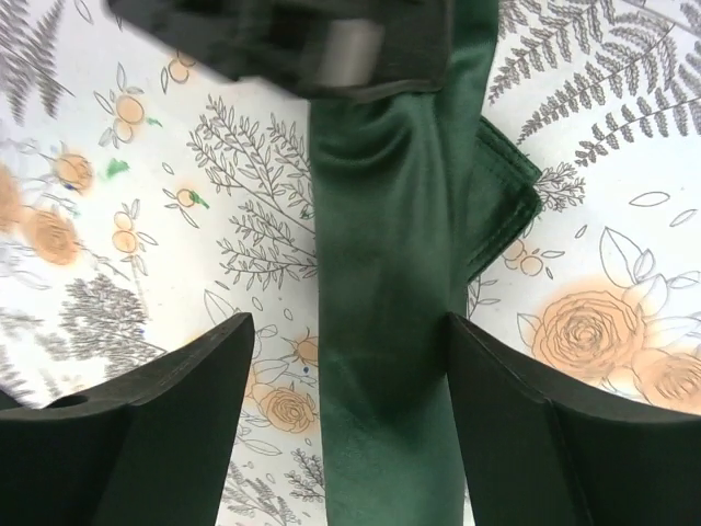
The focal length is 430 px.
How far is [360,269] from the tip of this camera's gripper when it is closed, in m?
0.019

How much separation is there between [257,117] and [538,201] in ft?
0.372

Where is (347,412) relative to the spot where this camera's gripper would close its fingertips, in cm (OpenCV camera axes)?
(0.0, 3.4, 1.0)

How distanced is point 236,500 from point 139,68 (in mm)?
228

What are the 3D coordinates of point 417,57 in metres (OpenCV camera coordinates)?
(0.019, -0.058, 0.118)

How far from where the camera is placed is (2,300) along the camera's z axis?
0.234 m

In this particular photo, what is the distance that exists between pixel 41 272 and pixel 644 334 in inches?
11.18

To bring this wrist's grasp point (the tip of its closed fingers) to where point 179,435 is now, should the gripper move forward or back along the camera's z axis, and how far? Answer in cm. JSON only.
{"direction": "back", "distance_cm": 6.1}

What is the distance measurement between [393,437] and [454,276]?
0.207 feet

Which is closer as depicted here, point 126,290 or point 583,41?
point 583,41

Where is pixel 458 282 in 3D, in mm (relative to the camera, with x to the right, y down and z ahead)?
(41, 5, 163)

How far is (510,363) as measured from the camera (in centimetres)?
9.7

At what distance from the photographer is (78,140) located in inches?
7.60

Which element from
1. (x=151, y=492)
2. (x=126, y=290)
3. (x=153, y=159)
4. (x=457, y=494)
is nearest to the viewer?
(x=151, y=492)

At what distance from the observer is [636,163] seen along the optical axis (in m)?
0.150

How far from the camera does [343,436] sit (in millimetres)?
162

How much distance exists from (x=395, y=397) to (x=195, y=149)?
13.0 cm

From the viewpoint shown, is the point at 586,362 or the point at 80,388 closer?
the point at 586,362

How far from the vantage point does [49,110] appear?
7.52 inches

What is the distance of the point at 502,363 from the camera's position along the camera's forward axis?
9.7 centimetres

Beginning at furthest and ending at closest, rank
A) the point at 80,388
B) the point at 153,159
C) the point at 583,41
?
the point at 80,388 → the point at 153,159 → the point at 583,41

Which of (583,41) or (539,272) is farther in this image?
(539,272)

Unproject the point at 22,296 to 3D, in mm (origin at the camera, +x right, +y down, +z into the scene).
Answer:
(-178, 15, 230)

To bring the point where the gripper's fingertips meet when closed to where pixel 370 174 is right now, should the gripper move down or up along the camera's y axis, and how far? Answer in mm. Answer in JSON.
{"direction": "up", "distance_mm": 50}

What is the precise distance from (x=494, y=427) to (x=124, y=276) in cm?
18.8

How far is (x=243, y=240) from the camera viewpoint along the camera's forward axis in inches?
7.54

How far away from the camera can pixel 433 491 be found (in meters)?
0.161
